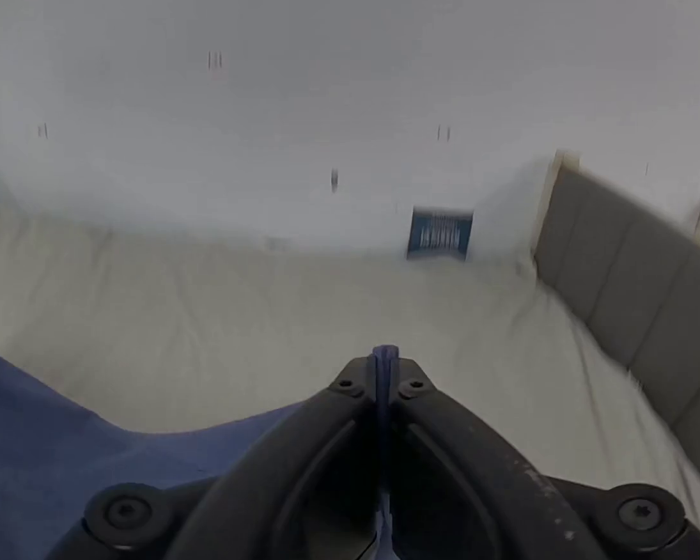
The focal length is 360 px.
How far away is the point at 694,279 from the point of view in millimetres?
394

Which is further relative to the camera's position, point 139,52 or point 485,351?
point 139,52

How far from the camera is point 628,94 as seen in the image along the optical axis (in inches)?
30.58

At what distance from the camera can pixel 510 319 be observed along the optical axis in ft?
2.42

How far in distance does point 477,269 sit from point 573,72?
629 mm

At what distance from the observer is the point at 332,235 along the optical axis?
40.11 inches

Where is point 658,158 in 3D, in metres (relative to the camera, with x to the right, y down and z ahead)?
(1.042, -0.362, 0.877)

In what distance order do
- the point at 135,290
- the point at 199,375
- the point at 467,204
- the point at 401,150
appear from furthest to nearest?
1. the point at 467,204
2. the point at 401,150
3. the point at 135,290
4. the point at 199,375

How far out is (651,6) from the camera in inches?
24.01

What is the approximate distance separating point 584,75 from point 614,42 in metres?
0.16

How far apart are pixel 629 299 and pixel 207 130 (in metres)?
1.05

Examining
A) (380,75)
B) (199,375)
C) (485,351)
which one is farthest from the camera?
(380,75)

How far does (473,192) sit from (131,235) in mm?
990

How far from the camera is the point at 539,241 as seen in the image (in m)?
0.90

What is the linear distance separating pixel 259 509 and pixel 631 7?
1302 mm

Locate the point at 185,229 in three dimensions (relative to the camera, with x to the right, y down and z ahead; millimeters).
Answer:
(-490, -132, 1007)

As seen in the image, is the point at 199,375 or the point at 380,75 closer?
the point at 199,375

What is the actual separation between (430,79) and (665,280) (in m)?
0.70

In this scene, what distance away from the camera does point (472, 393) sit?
56.7cm

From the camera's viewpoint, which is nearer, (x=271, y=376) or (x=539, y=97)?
(x=271, y=376)

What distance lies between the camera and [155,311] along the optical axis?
0.68m

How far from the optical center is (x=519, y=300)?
31.43 inches

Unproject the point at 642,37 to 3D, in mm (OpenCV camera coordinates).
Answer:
(887, -693, 671)
